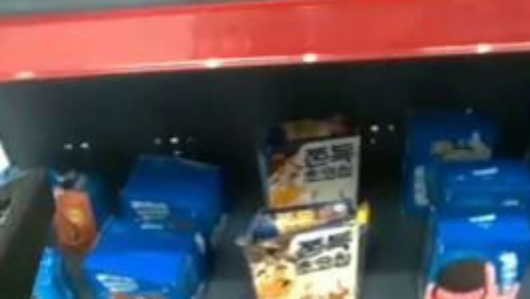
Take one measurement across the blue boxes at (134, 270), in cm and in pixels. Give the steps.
Actual span ≈ 13.2 cm
Edges: (84, 260), (203, 284)
Span in pixels = √((203 - 84)² + (284 - 260)²) = 121 px
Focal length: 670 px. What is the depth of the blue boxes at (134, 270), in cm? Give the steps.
Depth = focal length × actual span / span in pixels = 670 × 13.2 / 121 = 73.1 cm
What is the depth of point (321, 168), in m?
0.73
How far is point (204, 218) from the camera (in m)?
0.78
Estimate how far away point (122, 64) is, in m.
0.44
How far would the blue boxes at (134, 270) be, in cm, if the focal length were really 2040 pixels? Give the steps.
Depth = focal length × actual span / span in pixels = 2040 × 13.2 / 121 = 222.5 cm
